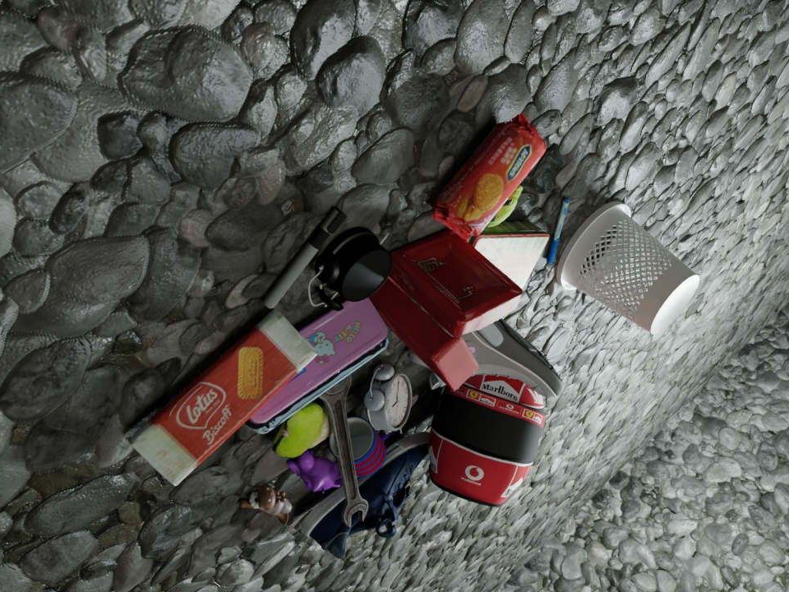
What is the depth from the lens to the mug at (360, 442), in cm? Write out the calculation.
Edge pixels: (347, 422), (385, 458)
Real size parallel to the image plane: about 8.5 cm
Apparent size = sqrt((385 - 347)^2 + (458 - 422)^2) = 52 px
Focal length: about 750 px
Depth = focal length * real size / apparent size = 750 * 8.5 / 52 = 122.6 cm
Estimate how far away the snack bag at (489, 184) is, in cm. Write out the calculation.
Edge pixels: (530, 123), (447, 227)
Real size parallel to the image plane: about 17.5 cm
Apparent size = sqrt((530 - 447)^2 + (227 - 123)^2) = 133 px
Depth = focal length * real size / apparent size = 750 * 17.5 / 133 = 98.7 cm
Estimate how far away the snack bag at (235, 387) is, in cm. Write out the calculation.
Edge pixels: (150, 465), (296, 330)
Real size parallel to the image plane: about 23.2 cm
Apparent size = sqrt((296 - 150)^2 + (465 - 330)^2) = 199 px
Depth = focal length * real size / apparent size = 750 * 23.2 / 199 = 87.4 cm
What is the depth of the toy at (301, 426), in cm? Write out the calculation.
Edge pixels: (273, 449), (325, 414)
Real size parallel to the image plane: about 9.2 cm
Apparent size = sqrt((325 - 273)^2 + (449 - 414)^2) = 63 px
Depth = focal length * real size / apparent size = 750 * 9.2 / 63 = 109.5 cm
